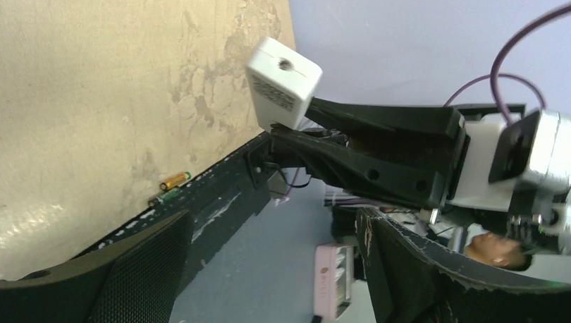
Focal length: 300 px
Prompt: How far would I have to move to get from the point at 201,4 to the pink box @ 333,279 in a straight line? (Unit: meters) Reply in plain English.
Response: Close to 0.689 m.

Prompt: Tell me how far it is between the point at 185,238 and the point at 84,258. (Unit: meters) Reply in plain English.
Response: ~0.049 m

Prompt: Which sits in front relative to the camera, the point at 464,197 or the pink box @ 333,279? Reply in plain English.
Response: The point at 464,197 is closer.

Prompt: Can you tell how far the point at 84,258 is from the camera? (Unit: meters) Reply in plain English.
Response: Around 0.085 m.

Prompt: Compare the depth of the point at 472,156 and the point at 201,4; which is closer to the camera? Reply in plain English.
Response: Looks like the point at 472,156.

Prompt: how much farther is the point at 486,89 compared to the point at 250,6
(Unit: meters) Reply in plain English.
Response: Around 0.116 m deeper.

